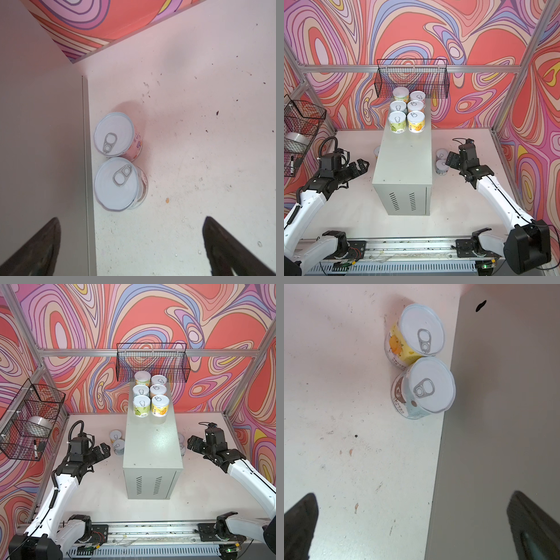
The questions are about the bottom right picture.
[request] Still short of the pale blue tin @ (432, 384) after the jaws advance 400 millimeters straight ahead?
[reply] no
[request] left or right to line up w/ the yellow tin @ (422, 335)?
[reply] Right, I think.
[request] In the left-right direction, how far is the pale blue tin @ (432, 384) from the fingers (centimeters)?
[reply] 3.1 centimeters to the right or so.
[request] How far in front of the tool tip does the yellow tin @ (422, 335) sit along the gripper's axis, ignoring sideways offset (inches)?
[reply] Still 8.5 inches.
